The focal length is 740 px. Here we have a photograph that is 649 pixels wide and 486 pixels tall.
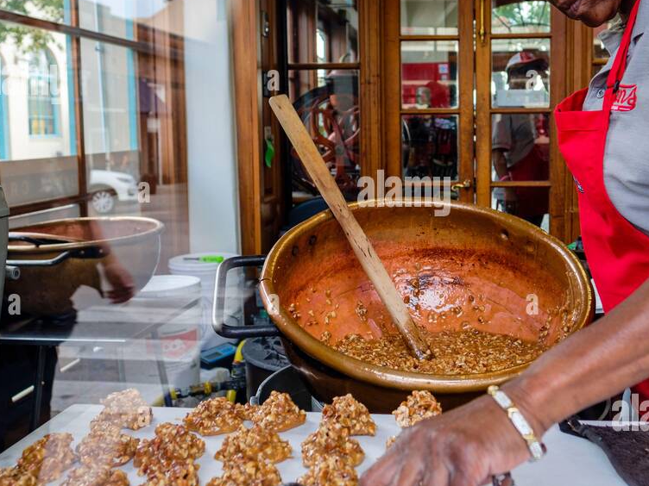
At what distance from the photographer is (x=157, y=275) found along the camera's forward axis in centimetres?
292

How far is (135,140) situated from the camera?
12.9 ft

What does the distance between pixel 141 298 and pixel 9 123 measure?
103 centimetres

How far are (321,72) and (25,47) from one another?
1.75 metres

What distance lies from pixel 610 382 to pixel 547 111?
3.50 metres

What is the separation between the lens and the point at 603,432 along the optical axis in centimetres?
94

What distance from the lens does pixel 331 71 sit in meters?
4.30

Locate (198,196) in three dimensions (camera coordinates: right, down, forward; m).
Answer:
(-0.68, -0.25, 4.17)

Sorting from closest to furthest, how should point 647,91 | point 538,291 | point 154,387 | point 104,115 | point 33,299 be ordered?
point 647,91, point 538,291, point 33,299, point 154,387, point 104,115

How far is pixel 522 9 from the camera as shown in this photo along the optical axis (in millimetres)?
3938

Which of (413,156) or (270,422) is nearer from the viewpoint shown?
(270,422)

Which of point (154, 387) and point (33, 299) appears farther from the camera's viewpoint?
point (154, 387)

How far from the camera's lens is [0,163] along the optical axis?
2850 millimetres

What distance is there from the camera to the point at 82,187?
348 centimetres

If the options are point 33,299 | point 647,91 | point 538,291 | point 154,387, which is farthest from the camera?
point 154,387

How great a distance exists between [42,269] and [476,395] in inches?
50.3

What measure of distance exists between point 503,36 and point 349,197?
1268 mm

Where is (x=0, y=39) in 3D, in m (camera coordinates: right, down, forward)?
(-1.18, -0.75, 2.88)

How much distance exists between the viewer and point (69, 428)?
112cm

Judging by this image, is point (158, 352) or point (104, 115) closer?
point (158, 352)

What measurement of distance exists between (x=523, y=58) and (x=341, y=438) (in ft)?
11.2

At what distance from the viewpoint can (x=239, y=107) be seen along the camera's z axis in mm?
4039

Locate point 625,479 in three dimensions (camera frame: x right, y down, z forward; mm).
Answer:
(346, 273, 828)
